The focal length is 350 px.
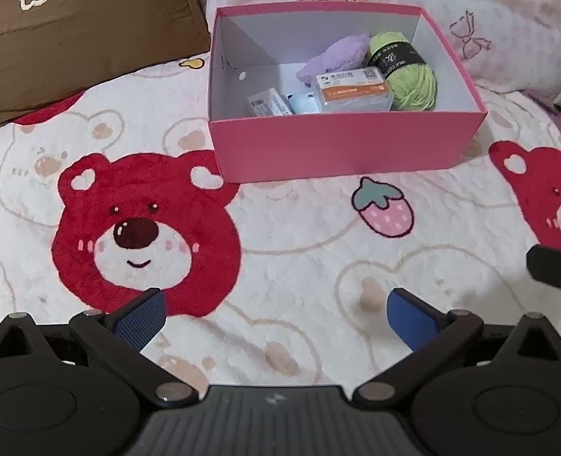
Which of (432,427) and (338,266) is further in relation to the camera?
(338,266)

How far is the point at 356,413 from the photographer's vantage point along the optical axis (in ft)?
0.182

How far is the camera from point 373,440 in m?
0.048

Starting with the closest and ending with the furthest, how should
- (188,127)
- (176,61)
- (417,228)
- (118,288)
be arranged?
1. (118,288)
2. (417,228)
3. (188,127)
4. (176,61)

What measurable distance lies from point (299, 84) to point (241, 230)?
0.228 meters

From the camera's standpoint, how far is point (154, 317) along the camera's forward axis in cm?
12.2

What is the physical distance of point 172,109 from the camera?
43.0cm

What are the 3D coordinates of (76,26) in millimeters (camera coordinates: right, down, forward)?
(-295, -289, 372)

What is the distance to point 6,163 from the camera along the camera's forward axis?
404 millimetres

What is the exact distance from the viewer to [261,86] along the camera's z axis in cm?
45.0

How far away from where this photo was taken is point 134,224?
361 mm

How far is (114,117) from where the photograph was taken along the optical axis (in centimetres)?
42.9

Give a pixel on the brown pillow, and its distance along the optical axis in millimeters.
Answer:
(51, 32), 366 millimeters

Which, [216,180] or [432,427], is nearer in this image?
[432,427]

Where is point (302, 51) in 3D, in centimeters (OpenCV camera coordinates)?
(3.2, -25.1, 44.7)

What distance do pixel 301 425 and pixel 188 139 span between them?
40.4 cm

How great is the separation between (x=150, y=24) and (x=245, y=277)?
0.377m

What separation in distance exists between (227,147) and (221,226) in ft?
0.284
